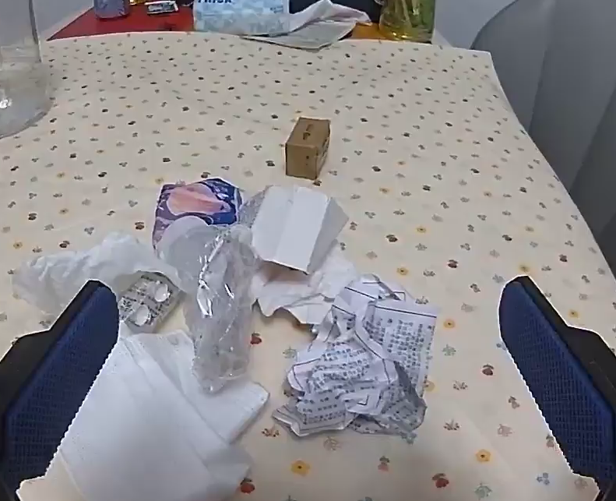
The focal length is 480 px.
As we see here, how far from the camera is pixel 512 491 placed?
0.658ft

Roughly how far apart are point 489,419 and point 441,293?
9.4cm

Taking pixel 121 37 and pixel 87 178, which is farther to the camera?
pixel 121 37

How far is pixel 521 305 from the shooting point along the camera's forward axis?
0.339 ft

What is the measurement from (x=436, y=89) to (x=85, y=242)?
1.389ft

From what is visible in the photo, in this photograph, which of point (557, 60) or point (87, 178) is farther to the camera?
point (557, 60)

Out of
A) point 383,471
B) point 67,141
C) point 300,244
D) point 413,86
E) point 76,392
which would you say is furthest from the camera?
point 413,86

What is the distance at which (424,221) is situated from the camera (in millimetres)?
352

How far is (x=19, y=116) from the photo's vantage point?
405 millimetres

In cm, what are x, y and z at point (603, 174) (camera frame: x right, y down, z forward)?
(45.1, -9.3, 62.5)

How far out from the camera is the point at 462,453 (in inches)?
8.58

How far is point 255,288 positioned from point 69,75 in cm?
43.1

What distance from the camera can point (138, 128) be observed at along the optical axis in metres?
0.427

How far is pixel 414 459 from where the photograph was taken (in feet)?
0.713

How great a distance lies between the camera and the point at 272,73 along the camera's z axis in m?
0.539

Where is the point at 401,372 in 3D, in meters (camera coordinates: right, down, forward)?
(0.041, 0.055, 0.205)

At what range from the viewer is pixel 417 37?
2.190 feet

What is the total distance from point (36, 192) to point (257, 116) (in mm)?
225

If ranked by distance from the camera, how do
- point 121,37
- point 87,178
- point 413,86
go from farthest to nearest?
point 121,37, point 413,86, point 87,178

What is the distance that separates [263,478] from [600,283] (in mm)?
263

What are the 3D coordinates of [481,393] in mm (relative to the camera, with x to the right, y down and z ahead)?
(93, 82, 244)

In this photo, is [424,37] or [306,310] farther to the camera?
[424,37]

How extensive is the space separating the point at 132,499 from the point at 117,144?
0.322 meters
